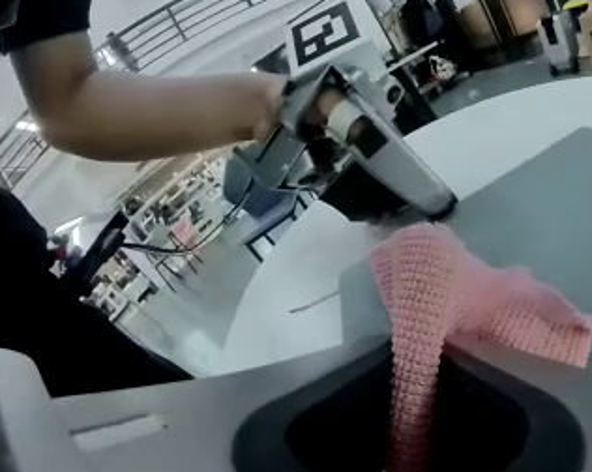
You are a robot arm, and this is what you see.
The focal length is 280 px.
In this image, the depth of the point at x=287, y=336 is roughly 21 cm.
The distance from the camera to the point at x=280, y=21 exceeds that to the point at x=585, y=55 by 318 cm.
In camera coordinates, the point at x=178, y=0 has a depth of 424 cm.
The camera sees the point at x=461, y=6 at a depth of 267 cm.
The point at x=409, y=4 is at a depth of 295 cm.
The point at x=456, y=6 appears at a camera distance of 275 cm.
The point at x=461, y=6 lies at a distance from the point at x=409, y=4 of about 78 cm.
Taking depth into account, the point at x=585, y=55 and the point at x=280, y=21 are 491 cm apart.
